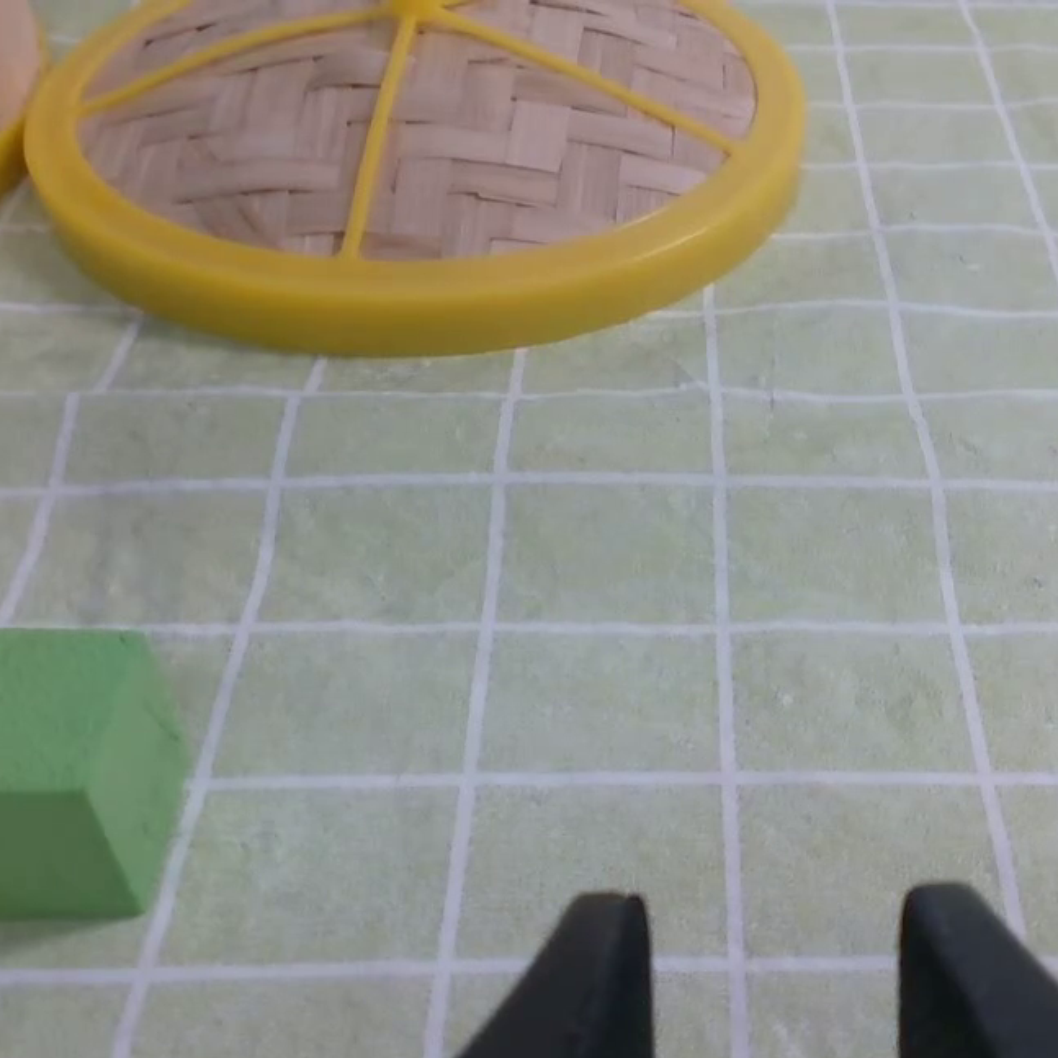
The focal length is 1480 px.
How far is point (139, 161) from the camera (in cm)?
39.5
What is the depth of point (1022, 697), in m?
0.287
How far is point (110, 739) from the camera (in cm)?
23.5
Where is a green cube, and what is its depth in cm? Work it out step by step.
Pixel: (28, 769)
Edges: (27, 922), (31, 629)
Size in pixels = √((31 - 27)² + (922 - 629)²) = 293 px
True size ≈ 4.8 cm
Distance = focal length · true size / size in pixels = 1480 · 4.8 / 293 = 24.2 cm
